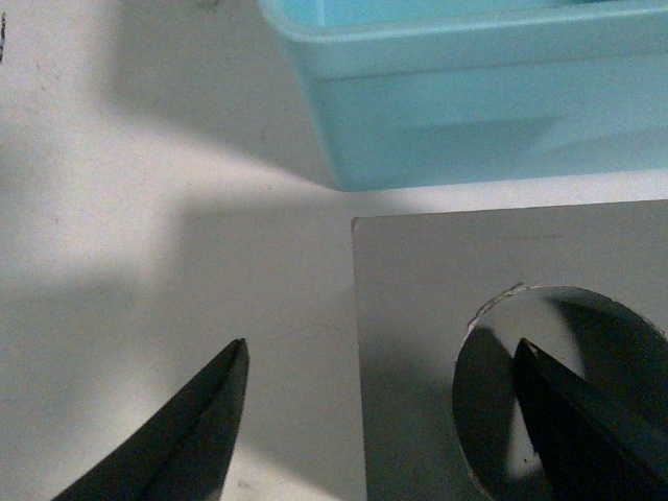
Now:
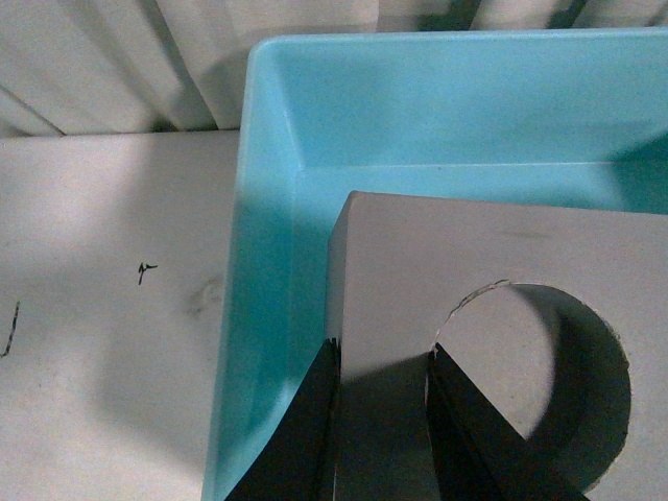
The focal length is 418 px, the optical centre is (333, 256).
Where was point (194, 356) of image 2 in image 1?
[216, 42]
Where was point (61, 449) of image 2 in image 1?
[79, 141]
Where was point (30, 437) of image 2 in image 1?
[44, 135]
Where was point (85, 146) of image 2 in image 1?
out of view
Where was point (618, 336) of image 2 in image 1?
moved
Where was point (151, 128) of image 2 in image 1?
out of view
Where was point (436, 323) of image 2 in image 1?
moved
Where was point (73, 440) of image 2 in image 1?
[91, 133]
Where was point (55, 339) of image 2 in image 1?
[55, 43]
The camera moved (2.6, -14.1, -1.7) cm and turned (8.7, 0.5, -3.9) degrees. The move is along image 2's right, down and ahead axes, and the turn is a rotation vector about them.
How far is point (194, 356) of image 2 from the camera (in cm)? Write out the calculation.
Same point in image 1: (216, 42)
Lens distortion: small
Without the rotation = (216, 42) rotated by (-8.7, -0.5, 3.9) degrees = (231, 110)
Disparity in y = 110 - 356 = -246 px
Pixels from centre = 110 - 256 = -146 px
Depth = (focal length · move down - pixels from centre · move ahead) / disparity = (418 · (-14.1) - (-146) · (-1.7)) / (-246) = (-5893.8 - 248.2) / (-246) = -6142 / (-246) = 25.0 cm
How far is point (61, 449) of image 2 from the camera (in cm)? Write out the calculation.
Same point in image 1: (79, 141)
Lens distortion: small
Without the rotation = (79, 141) rotated by (-8.7, -0.5, 3.9) degrees = (88, 190)
Disparity in y = 190 - 449 = -259 px
Pixels from centre = 190 - 256 = -66 px
Depth = (focal length · move down - pixels from centre · move ahead) / disparity = (418 · (-14.1) - (-66) · (-1.7)) / (-259) = (-5893.8 - 112.2) / (-259) = -6006 / (-259) = 23.2 cm
